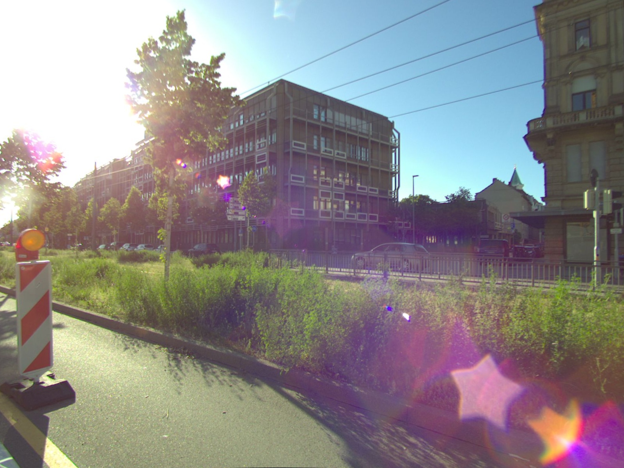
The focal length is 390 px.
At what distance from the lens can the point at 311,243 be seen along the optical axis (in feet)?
167

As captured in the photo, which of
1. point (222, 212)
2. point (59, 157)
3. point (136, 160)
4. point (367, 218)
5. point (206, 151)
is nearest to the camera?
point (206, 151)

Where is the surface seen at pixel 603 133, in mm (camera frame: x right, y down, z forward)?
(17022, -5691, 24182)

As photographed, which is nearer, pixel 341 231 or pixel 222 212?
pixel 222 212

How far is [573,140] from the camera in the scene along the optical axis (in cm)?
2500

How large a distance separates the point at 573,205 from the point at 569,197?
509mm

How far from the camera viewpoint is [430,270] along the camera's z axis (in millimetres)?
17132

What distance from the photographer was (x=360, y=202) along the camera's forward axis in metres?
57.8

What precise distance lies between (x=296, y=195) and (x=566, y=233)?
29.9 m

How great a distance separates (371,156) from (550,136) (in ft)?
119

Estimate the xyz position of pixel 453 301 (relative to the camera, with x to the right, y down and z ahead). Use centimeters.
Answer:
(349, 164, 998)

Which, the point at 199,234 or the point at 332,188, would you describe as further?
the point at 199,234

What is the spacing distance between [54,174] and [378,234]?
165 feet

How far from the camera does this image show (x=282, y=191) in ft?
156

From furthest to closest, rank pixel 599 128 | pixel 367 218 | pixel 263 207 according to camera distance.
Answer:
pixel 367 218
pixel 599 128
pixel 263 207

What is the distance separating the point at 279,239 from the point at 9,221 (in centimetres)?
6002

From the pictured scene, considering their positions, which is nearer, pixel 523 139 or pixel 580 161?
pixel 580 161

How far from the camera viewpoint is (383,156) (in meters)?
62.4

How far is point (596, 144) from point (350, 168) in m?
34.2

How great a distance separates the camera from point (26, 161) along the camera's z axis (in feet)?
44.3

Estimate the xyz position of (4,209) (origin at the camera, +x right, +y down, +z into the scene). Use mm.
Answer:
(-17510, -1378, 20904)

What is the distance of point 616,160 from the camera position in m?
23.7

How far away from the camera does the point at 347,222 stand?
54.0 meters
